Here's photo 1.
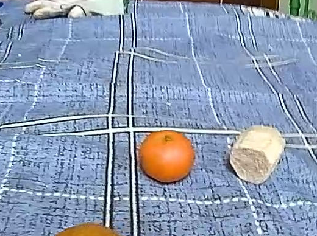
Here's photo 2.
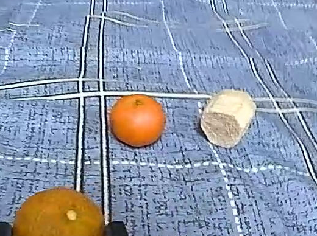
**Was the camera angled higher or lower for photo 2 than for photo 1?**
Lower.

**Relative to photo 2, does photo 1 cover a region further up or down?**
Up.

